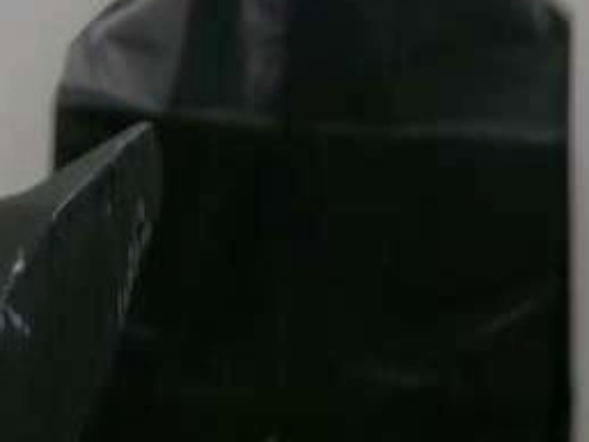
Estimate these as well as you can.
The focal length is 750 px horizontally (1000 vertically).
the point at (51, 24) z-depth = 19.9 inches
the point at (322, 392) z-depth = 17.5 inches
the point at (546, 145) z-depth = 14.8 inches
